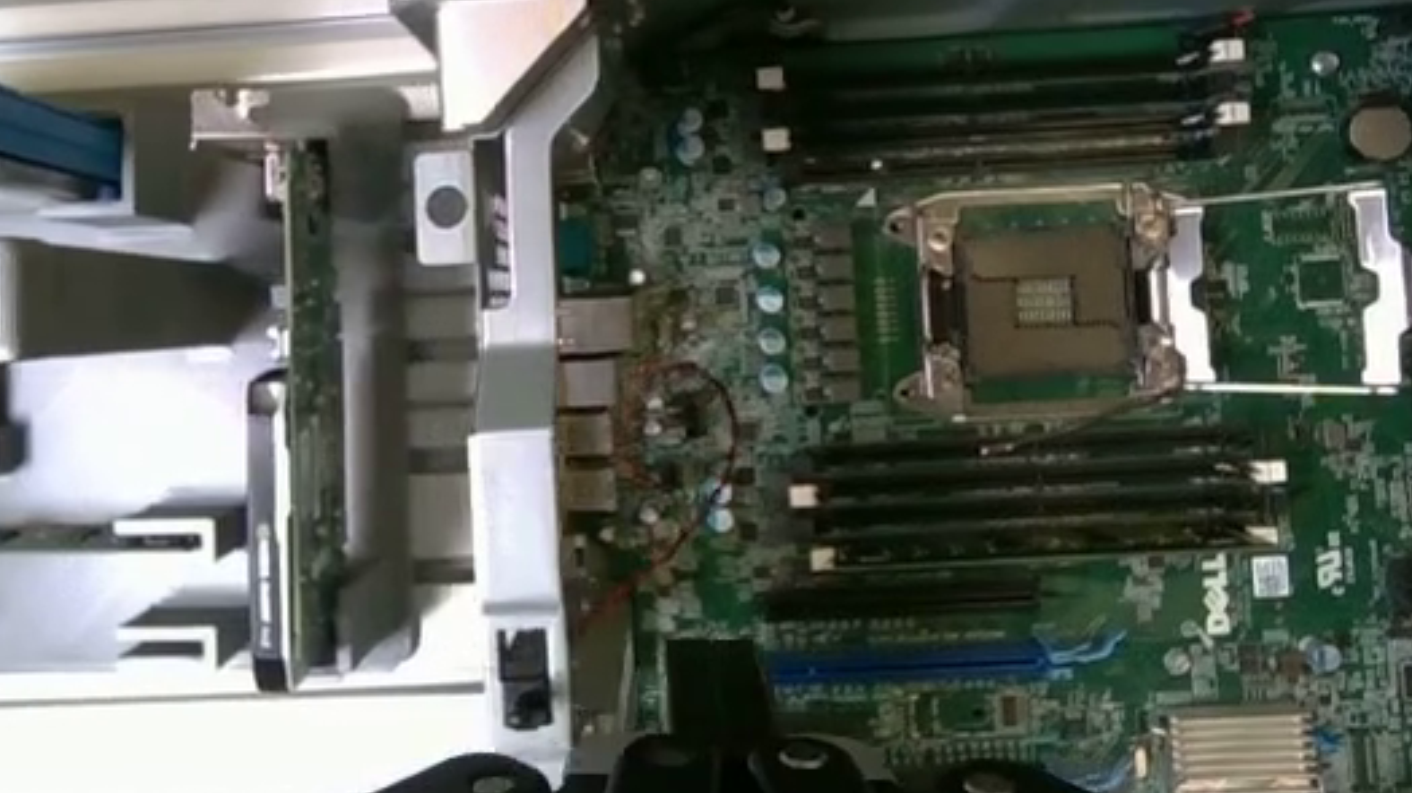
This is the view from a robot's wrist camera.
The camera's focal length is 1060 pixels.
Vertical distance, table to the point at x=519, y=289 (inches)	6.1
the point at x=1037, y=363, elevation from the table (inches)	0.9
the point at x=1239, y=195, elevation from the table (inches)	0.8
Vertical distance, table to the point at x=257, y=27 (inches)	0.0
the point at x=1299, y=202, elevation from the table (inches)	0.8
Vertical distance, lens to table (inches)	15.0
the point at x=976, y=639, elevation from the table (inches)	0.8
